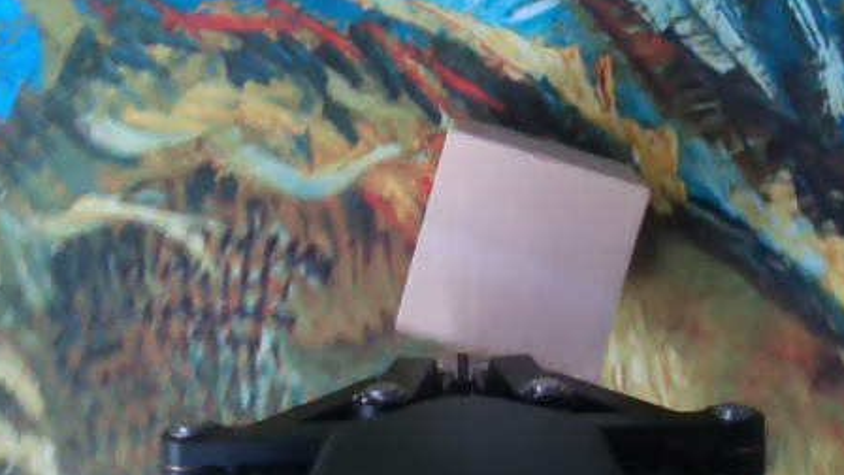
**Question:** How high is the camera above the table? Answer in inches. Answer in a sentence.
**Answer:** It's 11.5 inches up.

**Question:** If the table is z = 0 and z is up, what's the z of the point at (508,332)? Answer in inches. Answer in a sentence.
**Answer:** It's 2.3 inches up.

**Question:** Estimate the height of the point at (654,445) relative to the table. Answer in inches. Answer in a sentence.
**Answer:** It's 6.9 inches up.

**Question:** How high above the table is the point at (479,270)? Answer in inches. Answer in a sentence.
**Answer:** It's 2.2 inches up.

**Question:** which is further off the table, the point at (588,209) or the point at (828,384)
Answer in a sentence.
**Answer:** It's the point at (588,209).

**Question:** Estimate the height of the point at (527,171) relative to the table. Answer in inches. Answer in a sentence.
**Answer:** Its height is 2.2 inches.

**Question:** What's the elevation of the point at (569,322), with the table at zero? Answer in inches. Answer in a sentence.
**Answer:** It's 2.3 inches up.

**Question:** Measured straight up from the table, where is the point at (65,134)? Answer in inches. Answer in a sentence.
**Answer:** It's 0.0 inches up.

